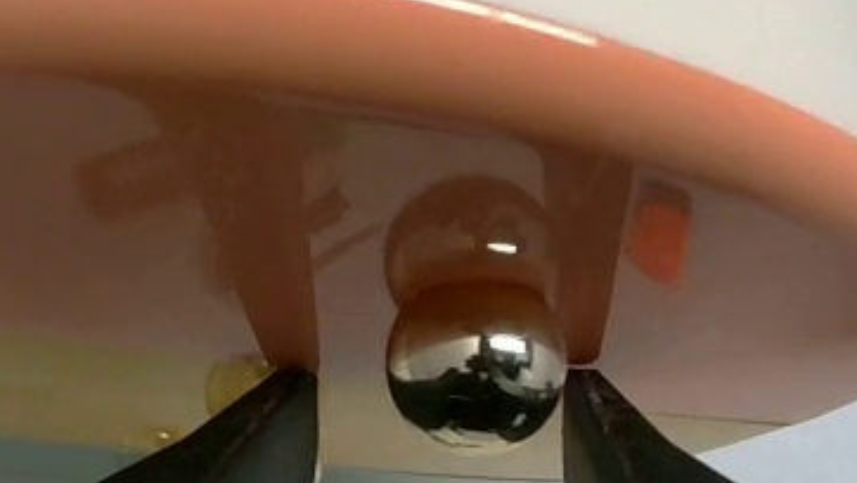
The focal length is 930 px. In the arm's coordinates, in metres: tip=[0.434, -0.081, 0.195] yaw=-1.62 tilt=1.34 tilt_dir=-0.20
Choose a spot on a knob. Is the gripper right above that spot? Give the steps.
Knob: pixel (477, 363)
Going straight down, the gripper lands at: (436, 388)
Error right in the image ≈ -0.011 m (measured in the arm's xy plane; from this camera angle, the point appears right of the landing spot)
Error up in the image ≈ -0.006 m (measured in the arm's xy plane; from this camera angle, the point appears above the landing spot)
Image right, in the arm's axes = (cos(yaw), sin(yaw)) = (cos(-1.62), sin(-1.62)) = (-0.049, -0.999)
Image up, in the arm's axes = (-sin(yaw), cos(yaw)) = (0.999, -0.049)
Move = error right × image right + error up × image up = -0.011 × (-0.049, -0.999) + (-0.006) × (0.999, -0.049) = (-0.005, 0.011) m
Goal = tip + move = (0.434, -0.081) + (-0.005, 0.011) = (0.429, -0.070) m
Length of the move = √((-0.005)² + 0.011²) = 0.012 m
Lined up (within 0.02 m)? 0.012 < 0.02, so yes
